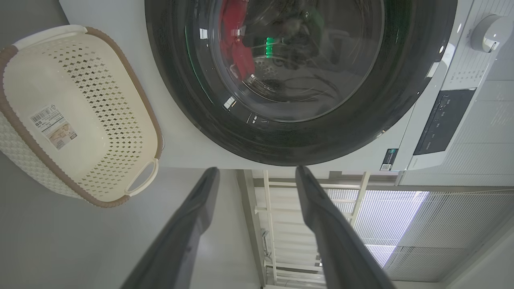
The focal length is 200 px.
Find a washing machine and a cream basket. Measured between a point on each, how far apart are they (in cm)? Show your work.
Washing machine: pixel (329, 84), depth ≈ 41.0 cm
Cream basket: pixel (81, 139), depth ≈ 43.0 cm
Difference in the image plane ≈ 56.7 cm
Depth difference = 43.0 - 41.0 = 2.0 cm
Total distance = √(difference in the image plane² + depth difference²) = √(56.7² + 2.0²) = 56.7 cm
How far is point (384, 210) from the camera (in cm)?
187.9
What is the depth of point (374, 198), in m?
1.803
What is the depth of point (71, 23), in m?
0.373
